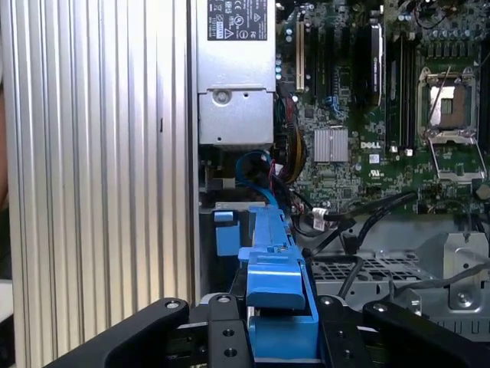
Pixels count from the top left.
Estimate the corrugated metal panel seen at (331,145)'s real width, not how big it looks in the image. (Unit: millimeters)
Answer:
The corrugated metal panel seen at (331,145): about 43 mm.
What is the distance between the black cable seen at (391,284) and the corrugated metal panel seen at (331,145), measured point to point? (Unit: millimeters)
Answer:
Approximately 182 mm.
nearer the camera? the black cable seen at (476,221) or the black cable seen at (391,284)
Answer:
It's the black cable seen at (391,284).
